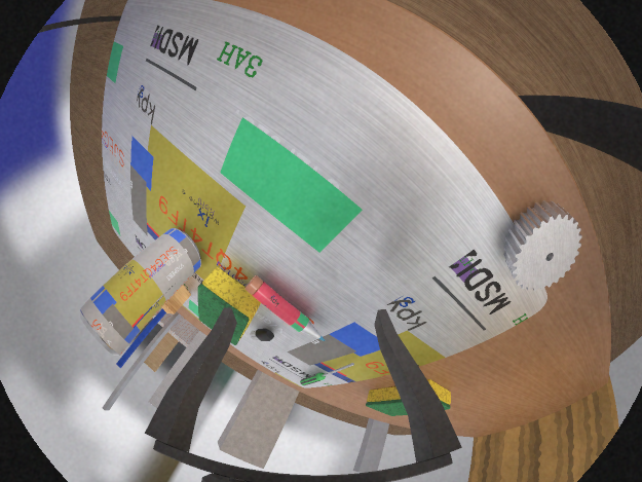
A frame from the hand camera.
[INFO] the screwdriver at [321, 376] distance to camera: 0.26 m
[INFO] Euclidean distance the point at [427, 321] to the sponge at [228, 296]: 0.17 m
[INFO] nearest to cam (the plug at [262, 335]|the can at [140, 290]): the can
